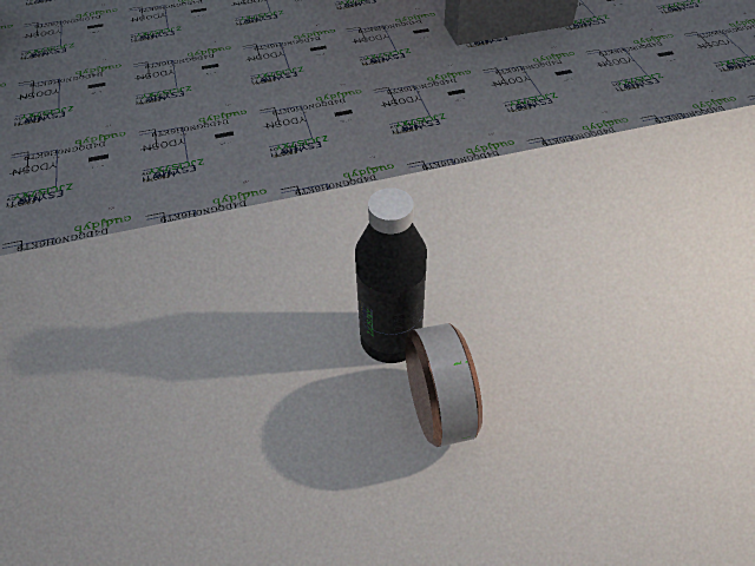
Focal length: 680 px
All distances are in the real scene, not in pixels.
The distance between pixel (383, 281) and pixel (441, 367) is 7.1 cm.
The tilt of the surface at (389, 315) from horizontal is 90 deg.
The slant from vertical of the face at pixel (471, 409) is 33 deg.
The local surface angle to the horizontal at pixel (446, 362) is 10 deg.
